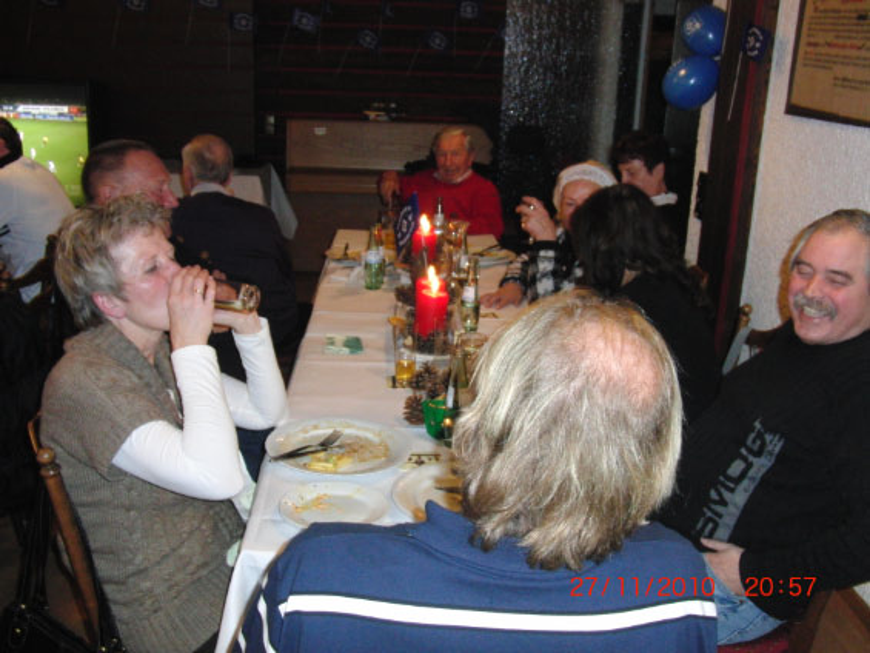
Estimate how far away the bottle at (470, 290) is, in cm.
252.1
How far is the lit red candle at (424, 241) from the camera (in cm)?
315.0
